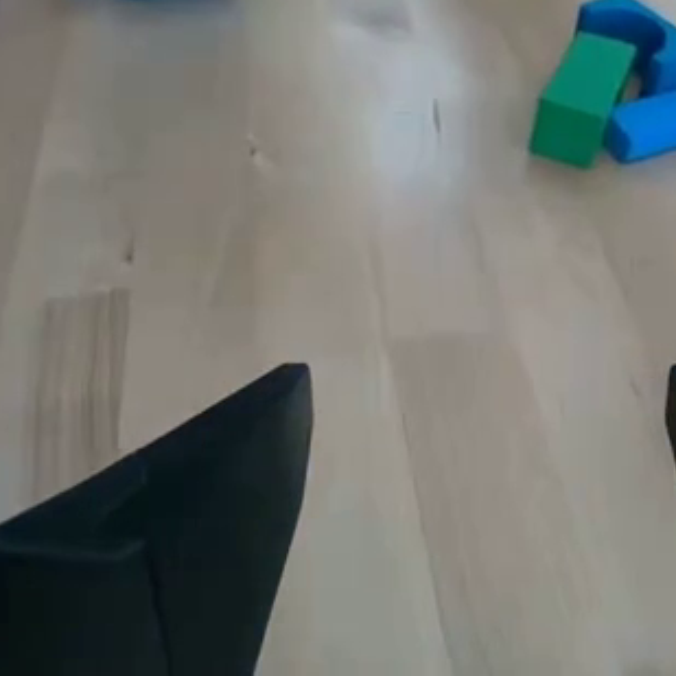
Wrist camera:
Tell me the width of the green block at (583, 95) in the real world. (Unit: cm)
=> 2.9
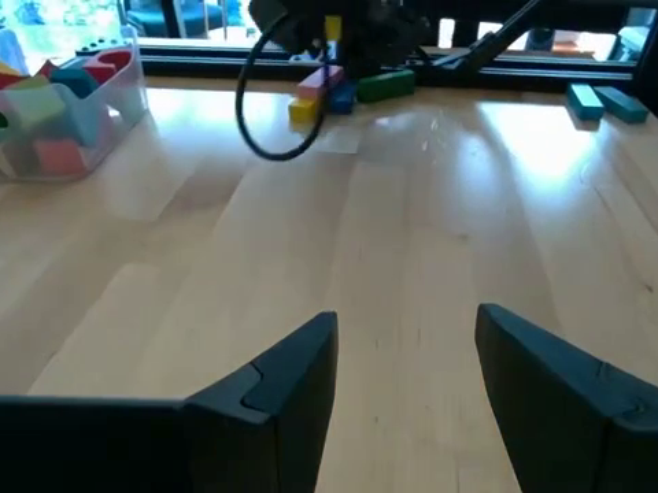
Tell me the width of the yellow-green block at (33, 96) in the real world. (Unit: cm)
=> 3.3
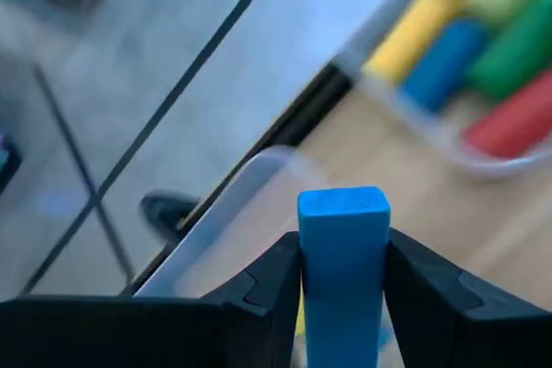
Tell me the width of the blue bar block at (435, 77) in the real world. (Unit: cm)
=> 2.7
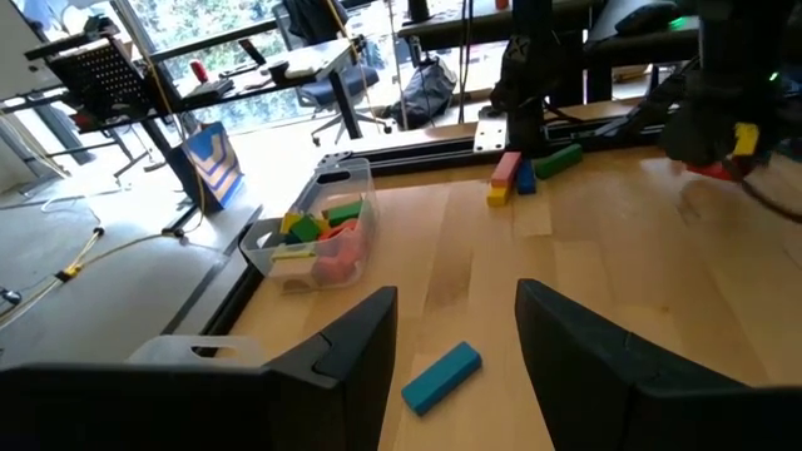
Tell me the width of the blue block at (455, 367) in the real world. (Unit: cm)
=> 2.7
